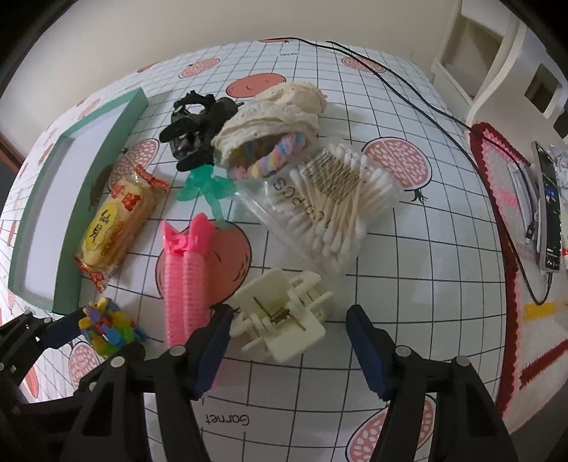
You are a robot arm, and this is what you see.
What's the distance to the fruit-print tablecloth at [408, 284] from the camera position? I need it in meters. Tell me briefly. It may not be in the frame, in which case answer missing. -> The camera is 0.130 metres from the fruit-print tablecloth at [408, 284].
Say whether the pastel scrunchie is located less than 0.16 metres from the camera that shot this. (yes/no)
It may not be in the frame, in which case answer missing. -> Yes
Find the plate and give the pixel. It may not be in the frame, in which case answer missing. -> missing
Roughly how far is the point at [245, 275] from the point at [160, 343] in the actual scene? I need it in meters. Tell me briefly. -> I get 0.080 metres.
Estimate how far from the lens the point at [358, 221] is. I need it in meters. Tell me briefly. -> The depth is 0.116 metres.
